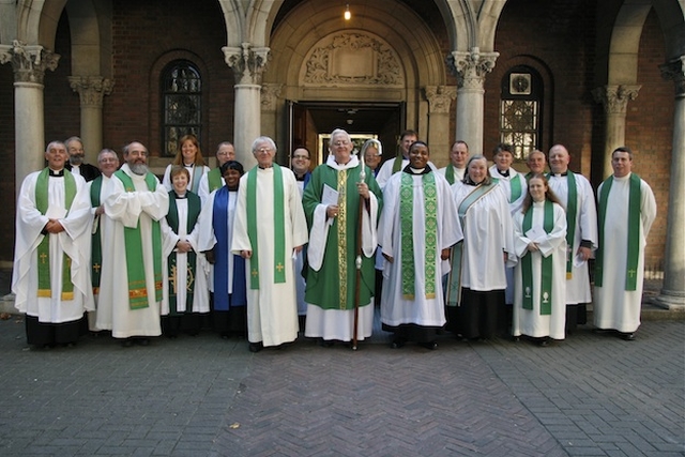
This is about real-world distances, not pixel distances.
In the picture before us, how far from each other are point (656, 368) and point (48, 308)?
255 inches

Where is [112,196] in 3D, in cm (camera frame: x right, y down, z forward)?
(-250, -35, 662)

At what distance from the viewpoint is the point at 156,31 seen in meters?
12.2

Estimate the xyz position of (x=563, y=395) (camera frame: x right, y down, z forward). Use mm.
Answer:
(1929, 1458, 5301)

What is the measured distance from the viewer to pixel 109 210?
21.7 feet

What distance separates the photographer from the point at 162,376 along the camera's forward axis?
5711 millimetres

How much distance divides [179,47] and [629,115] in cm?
929

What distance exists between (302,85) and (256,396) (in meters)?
8.40

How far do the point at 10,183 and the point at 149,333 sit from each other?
7691 millimetres

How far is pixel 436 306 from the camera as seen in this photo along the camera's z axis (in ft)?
21.7

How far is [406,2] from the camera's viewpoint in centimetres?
1200

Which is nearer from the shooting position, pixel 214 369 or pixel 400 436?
pixel 400 436

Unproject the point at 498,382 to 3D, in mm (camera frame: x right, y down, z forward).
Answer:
(1445, 1430, 5633)

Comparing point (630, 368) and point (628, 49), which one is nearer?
point (630, 368)

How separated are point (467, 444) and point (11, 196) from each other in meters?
11.6

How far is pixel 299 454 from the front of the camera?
409 cm

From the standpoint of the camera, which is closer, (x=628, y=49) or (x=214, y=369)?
(x=214, y=369)

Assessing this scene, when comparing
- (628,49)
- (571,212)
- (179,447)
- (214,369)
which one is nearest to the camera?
(179,447)

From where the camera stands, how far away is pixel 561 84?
12.4m

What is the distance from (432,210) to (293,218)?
5.05 feet

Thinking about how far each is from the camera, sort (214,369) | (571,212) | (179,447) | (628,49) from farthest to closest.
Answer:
1. (628,49)
2. (571,212)
3. (214,369)
4. (179,447)

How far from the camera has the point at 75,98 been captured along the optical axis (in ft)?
40.1

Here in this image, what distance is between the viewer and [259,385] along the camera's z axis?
546cm
